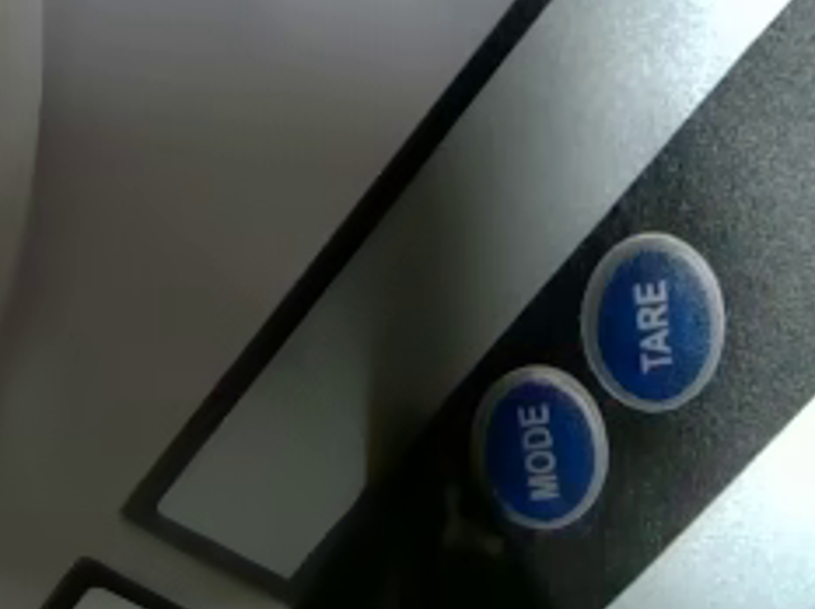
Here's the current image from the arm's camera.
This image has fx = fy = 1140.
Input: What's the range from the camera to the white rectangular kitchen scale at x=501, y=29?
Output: about 81 millimetres
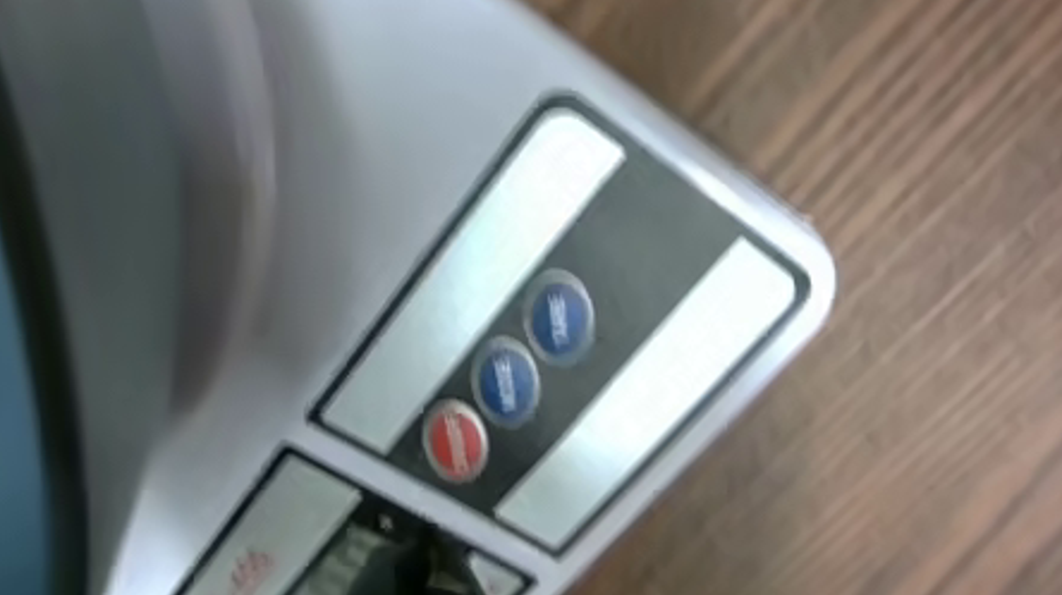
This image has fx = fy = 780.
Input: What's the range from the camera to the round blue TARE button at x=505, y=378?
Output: about 131 millimetres
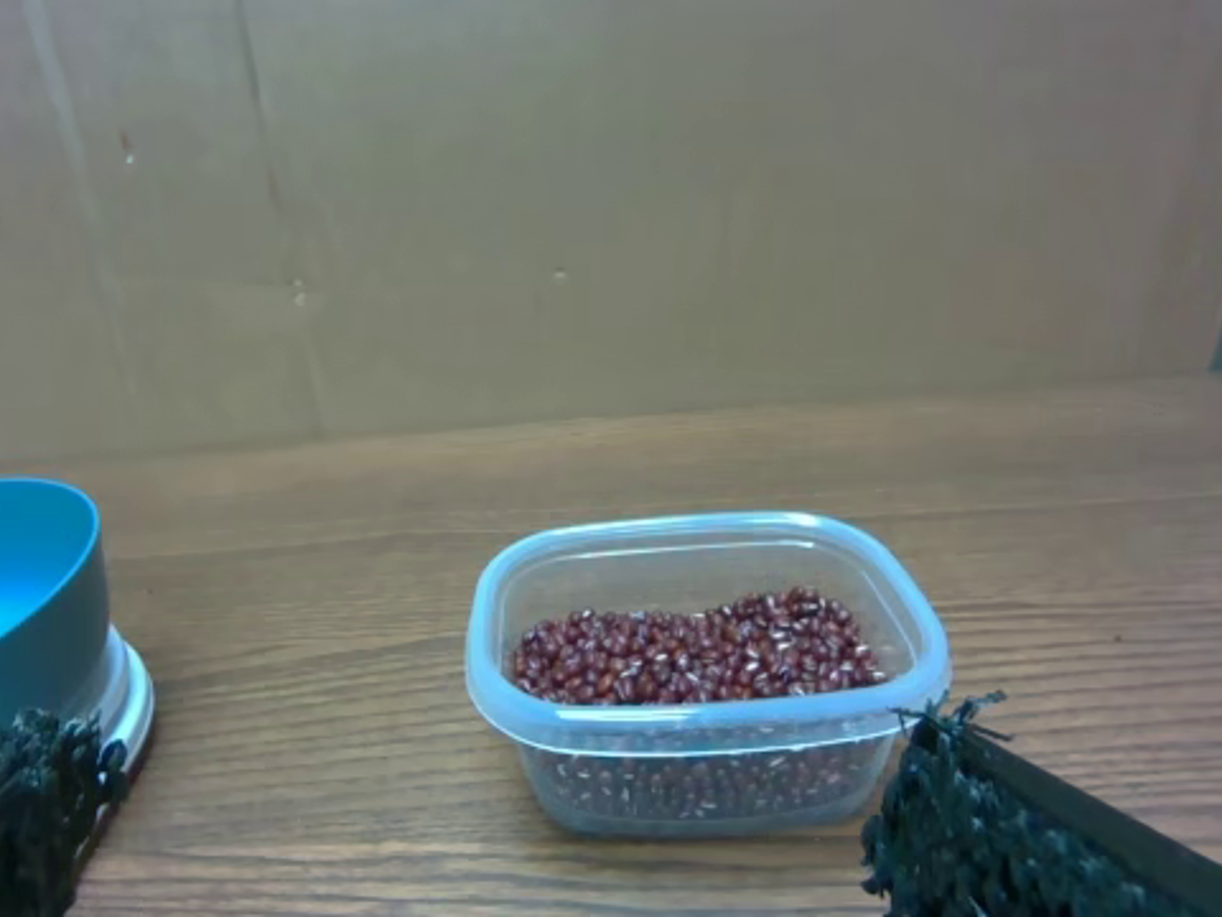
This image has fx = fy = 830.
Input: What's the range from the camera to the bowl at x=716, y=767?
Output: about 259 millimetres
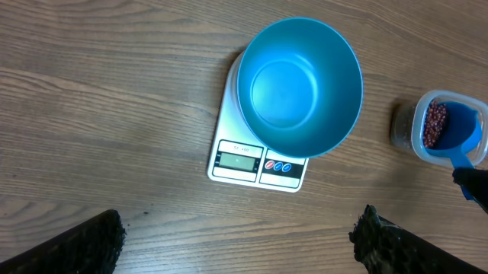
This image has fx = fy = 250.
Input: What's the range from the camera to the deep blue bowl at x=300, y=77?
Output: about 367 millimetres
